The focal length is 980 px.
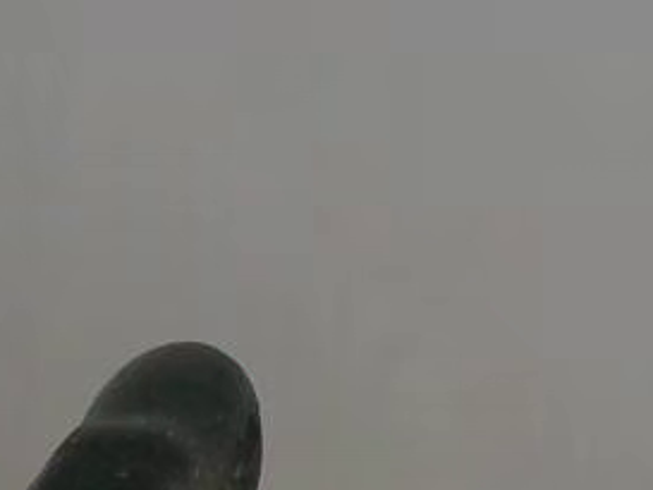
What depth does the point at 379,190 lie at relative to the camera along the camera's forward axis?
8.91 inches

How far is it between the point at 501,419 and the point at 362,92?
99mm

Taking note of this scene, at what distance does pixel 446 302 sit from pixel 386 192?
0.034 metres

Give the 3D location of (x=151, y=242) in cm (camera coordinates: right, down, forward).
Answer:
(-4.3, 0.0, 24.8)

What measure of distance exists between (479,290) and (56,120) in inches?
4.22

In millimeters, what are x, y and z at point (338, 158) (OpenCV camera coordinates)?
(3, -19, 224)

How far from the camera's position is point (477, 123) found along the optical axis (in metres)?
0.212

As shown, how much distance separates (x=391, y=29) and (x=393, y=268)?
60mm

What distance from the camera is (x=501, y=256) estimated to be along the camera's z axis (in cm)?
22.9

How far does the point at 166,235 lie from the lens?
24.6 cm

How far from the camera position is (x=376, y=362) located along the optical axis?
255mm

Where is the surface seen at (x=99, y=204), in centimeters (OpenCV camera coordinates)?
(-5.5, -1.0, 24.5)

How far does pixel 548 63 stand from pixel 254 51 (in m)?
0.062

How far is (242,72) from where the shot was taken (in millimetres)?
217

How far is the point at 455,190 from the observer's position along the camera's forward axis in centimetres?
22.2

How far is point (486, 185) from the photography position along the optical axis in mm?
220

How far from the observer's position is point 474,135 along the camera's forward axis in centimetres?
21.4

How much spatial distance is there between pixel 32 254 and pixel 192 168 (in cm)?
5.5
